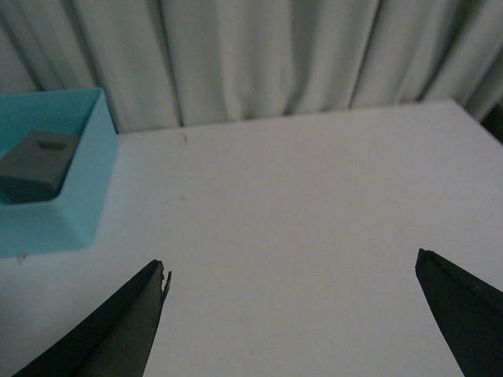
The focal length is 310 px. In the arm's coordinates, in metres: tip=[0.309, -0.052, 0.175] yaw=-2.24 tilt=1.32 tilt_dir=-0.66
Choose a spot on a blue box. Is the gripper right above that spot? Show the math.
Blue box: at (61, 223)
Going straight down, the gripper lands: below the picture
Offset right in the picture ≈ -0.227 m
Offset up in the picture ≈ 0.167 m
Picture right, in the arm's axes = (cos(yaw), sin(yaw)) = (cos(-2.24), sin(-2.24)) = (-0.620, -0.784)
Picture up, in the arm's axes = (-sin(yaw), cos(yaw)) = (0.784, -0.620)
Move = offset right × picture right + offset up × picture up = -0.227 × (-0.620, -0.784) + 0.167 × (0.784, -0.620) = (0.272, 0.074) m
Target = tip + move = (0.309, -0.052) + (0.272, 0.074) = (0.581, 0.022) m
Distance to move = √(0.272² + 0.074²) = 0.282 m
Lined up (within 0.02 m)? 0.282 ≥ 0.02, so no
